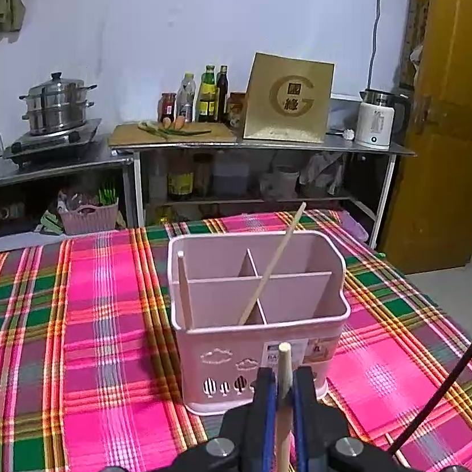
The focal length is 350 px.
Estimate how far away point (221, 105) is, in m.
1.366
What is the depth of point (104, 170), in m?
1.056
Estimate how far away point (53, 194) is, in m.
1.086
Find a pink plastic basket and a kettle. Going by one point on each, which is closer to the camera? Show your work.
Pink plastic basket: at (304, 310), depth ≈ 33.1 cm
Kettle: at (377, 122), depth ≈ 121.8 cm
Compare the depths: 33.1 < 121.8
Closer: pink plastic basket
